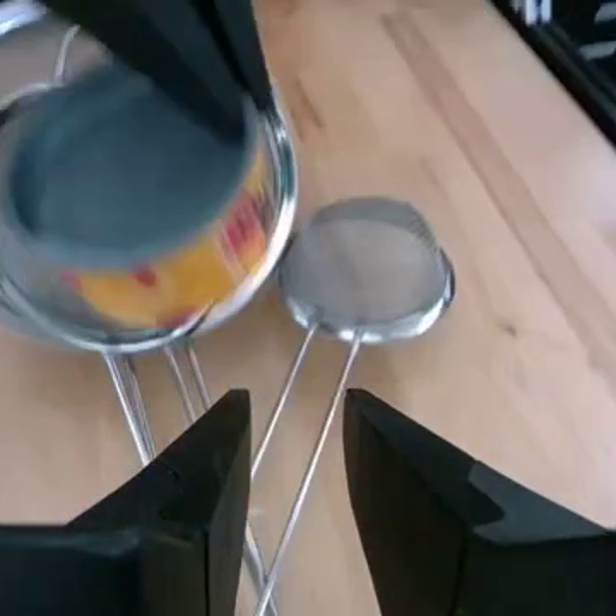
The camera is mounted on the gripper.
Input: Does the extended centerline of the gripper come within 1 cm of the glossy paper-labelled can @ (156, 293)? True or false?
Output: False
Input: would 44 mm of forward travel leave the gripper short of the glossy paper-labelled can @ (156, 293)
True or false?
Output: False
